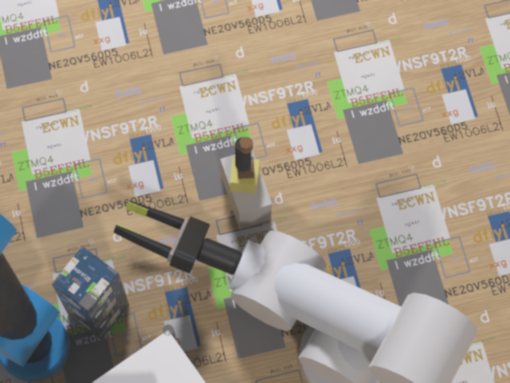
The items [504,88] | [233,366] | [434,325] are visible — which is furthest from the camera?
[504,88]

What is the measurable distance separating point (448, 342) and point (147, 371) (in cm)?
42.3

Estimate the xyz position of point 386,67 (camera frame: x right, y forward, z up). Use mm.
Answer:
(231, 2292, 217)

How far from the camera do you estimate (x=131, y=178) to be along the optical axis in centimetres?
222.1

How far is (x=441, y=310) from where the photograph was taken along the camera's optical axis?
179.7 centimetres

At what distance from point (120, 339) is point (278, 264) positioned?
0.974ft

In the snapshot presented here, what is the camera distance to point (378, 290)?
2.16 m

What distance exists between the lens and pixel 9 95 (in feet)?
7.44

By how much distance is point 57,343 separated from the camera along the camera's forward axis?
6.862ft

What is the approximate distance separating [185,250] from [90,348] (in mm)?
241

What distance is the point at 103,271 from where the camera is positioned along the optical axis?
1.96m

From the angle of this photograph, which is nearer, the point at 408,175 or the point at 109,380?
the point at 109,380

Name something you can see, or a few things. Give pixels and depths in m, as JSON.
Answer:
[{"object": "cylinder", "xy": [241, 158], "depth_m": 2.004}]

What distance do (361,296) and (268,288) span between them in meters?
0.18

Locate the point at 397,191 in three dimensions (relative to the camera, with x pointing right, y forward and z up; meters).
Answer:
(0.241, 2.217, -0.001)

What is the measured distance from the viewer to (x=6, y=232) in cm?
155.4

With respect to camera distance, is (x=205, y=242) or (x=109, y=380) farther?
(x=205, y=242)

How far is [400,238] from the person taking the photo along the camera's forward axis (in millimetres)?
2190
